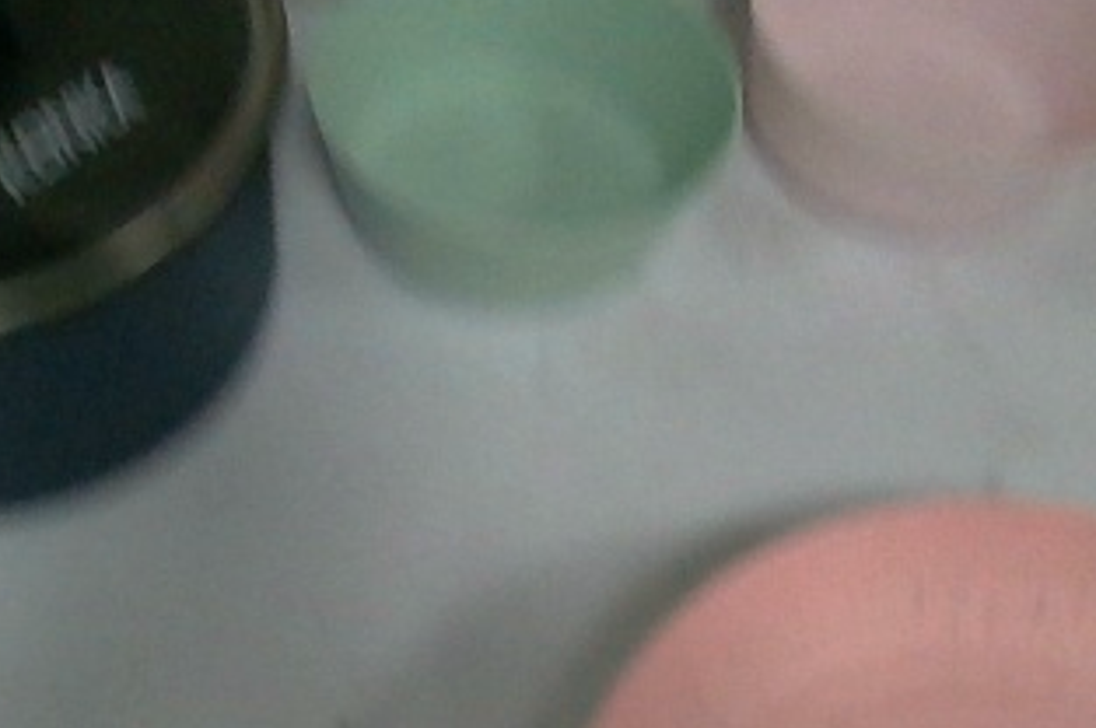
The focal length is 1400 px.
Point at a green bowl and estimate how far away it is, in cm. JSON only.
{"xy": [519, 89], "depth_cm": 42.7}
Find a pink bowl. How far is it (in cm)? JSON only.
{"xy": [957, 47], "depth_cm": 44.6}
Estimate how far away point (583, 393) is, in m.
0.38
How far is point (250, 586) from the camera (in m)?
0.34
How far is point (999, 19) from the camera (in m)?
0.44
